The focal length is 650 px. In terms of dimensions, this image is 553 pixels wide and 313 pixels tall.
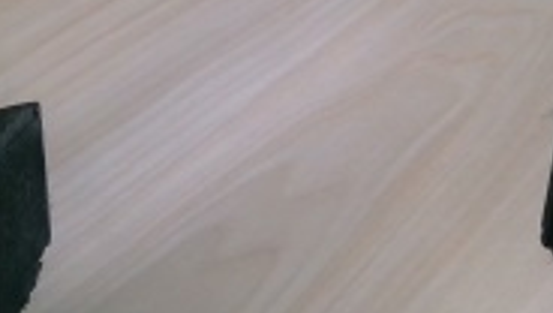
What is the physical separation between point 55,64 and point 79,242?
0.080 m

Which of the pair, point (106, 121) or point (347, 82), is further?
point (347, 82)

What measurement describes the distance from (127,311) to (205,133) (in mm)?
77

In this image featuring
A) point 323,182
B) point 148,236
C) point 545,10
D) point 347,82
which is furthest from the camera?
point 545,10

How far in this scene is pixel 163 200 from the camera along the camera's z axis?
0.258 m

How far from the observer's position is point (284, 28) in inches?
11.86

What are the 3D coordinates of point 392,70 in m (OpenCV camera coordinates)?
(0.052, -0.040, 0.300)

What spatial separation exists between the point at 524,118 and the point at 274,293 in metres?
0.141

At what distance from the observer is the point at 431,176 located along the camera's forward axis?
0.280 metres

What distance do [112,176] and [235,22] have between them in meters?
0.093

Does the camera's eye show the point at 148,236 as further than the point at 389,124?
No

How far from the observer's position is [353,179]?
0.899ft

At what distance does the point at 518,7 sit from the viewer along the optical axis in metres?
0.329

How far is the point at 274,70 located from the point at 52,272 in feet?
0.411

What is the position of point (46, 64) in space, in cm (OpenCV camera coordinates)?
(-10.0, -4.0, 27.5)

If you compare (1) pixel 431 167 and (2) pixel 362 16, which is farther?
(2) pixel 362 16

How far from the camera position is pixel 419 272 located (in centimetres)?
26.2

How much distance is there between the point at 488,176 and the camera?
0.284 meters

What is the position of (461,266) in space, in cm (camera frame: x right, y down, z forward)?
(7.2, 4.3, 26.6)

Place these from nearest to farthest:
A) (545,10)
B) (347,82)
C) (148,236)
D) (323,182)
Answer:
(148,236), (323,182), (347,82), (545,10)

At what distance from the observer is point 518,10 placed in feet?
1.078

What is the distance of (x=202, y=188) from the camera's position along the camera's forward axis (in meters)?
0.262

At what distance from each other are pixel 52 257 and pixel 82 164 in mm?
38
